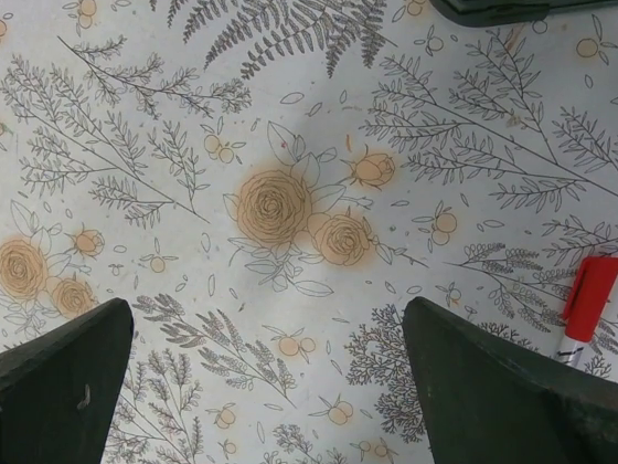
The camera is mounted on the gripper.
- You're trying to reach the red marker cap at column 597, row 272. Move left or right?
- Easy: right.
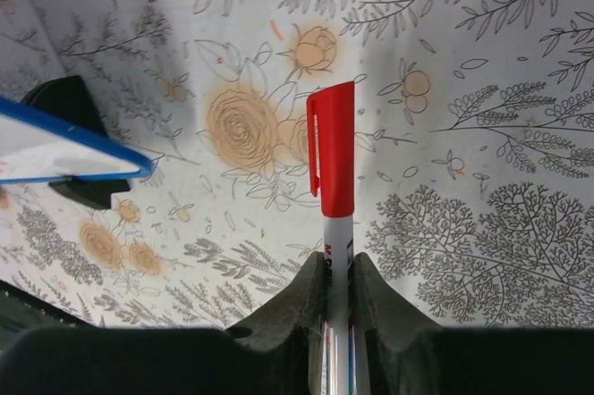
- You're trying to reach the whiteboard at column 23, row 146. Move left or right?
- Easy: left.
